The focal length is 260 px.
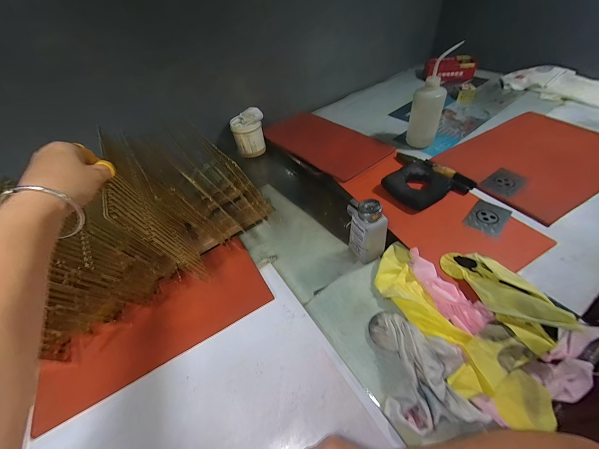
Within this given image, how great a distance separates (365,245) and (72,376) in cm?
53.5

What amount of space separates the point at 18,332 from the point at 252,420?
290 mm

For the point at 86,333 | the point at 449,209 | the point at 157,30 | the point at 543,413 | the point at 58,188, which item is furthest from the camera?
the point at 157,30

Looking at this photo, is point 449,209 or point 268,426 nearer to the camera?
point 268,426

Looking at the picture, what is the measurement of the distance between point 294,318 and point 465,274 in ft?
0.96

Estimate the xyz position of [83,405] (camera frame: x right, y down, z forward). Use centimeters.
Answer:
(-33.4, 28.0, 39.5)

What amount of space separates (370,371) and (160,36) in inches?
36.48

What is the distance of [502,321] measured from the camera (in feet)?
1.21

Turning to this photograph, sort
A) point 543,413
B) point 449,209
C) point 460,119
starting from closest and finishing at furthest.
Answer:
point 543,413 → point 449,209 → point 460,119

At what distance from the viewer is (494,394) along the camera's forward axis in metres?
0.33

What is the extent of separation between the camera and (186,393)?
0.39 meters

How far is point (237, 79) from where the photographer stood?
815 millimetres

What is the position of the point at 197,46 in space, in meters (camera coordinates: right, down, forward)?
(-0.288, -0.502, 0.719)

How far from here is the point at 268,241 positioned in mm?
585

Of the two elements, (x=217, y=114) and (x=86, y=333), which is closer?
(x=86, y=333)

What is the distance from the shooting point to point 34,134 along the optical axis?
3.309 ft

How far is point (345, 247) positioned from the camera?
55.3 cm

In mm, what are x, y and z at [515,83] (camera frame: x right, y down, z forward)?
(748, -489, 884)

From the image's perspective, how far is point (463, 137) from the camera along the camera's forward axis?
28.82 inches

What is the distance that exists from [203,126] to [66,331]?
0.64 meters

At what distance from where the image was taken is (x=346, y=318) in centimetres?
44.5

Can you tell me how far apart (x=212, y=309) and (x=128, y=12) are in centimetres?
77.0

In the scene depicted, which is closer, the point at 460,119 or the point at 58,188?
the point at 58,188
